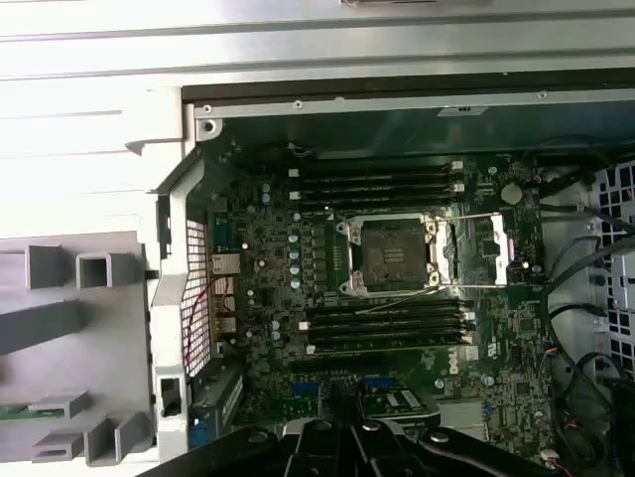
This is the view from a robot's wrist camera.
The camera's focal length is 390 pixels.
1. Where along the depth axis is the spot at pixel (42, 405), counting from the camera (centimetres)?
34.6 centimetres
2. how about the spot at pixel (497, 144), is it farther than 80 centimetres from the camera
no
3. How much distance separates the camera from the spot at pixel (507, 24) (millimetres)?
389 millimetres
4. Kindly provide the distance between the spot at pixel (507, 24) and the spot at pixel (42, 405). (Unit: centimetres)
56.9 centimetres
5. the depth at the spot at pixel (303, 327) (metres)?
0.342 metres
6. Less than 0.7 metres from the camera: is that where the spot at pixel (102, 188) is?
yes
